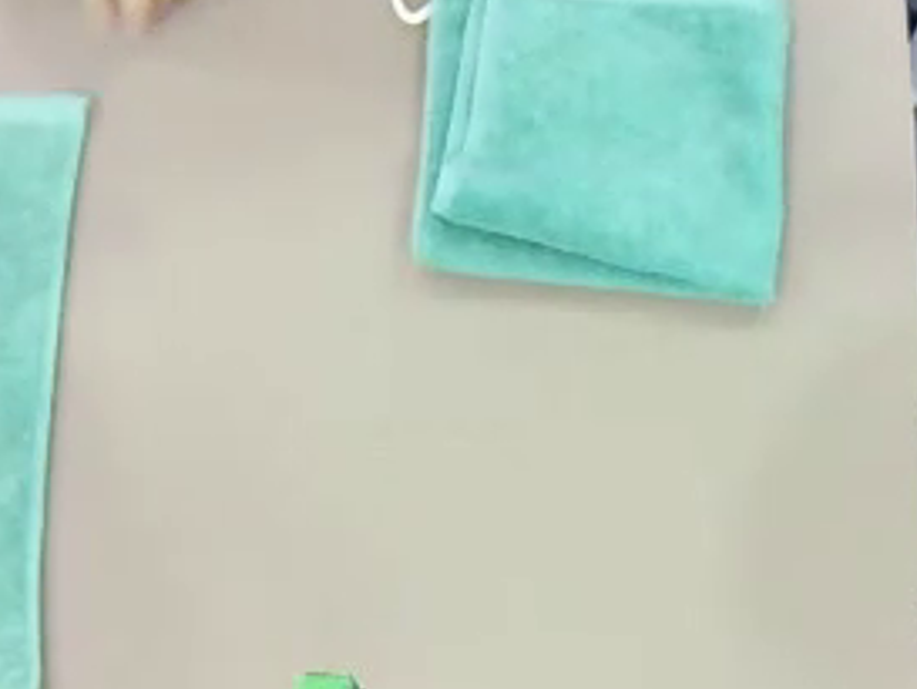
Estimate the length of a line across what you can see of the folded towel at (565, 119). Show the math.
True size ≈ 18.4 cm
Edge pixels: (423, 112), (785, 130)
Size in pixels = √((785 - 423)² + (130 - 112)²) = 362 px
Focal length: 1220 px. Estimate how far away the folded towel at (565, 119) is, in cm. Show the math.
Depth = focal length × true size / size in pixels = 1220 × 18.4 / 362 = 62.0 cm
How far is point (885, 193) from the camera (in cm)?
61.1
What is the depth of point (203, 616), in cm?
57.0
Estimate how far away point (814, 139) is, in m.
0.614
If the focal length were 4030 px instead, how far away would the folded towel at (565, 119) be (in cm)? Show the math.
Depth = focal length × true size / size in pixels = 4030 × 18.4 / 362 = 204.8 cm
